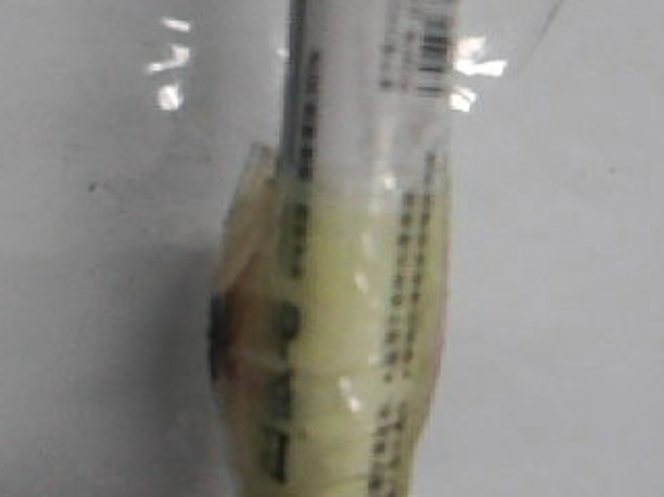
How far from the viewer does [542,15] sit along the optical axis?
19.2 centimetres

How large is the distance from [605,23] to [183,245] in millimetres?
89

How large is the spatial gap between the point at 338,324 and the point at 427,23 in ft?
0.090

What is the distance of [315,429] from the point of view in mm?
95

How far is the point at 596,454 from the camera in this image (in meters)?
0.192

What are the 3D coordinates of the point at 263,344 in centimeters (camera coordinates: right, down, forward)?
(-0.7, 0.9, 9.7)

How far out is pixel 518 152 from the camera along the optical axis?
0.191 metres

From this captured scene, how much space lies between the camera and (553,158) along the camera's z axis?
0.192 m

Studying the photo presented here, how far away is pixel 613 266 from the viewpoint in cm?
19.5

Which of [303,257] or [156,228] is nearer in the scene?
[303,257]

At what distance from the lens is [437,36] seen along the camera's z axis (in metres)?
0.090

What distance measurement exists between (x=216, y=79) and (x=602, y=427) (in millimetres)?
97

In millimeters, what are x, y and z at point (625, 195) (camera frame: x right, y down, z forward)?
(56, -10, 196)

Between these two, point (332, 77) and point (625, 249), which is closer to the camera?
point (332, 77)

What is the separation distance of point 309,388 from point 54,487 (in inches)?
3.94

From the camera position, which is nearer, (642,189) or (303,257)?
(303,257)

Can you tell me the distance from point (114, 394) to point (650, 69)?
0.117 metres

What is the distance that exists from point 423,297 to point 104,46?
0.343 ft

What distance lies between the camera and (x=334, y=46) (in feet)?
0.290

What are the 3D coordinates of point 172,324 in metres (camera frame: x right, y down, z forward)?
(-0.029, 0.014, 0.181)

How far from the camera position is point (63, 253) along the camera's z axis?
0.575 feet
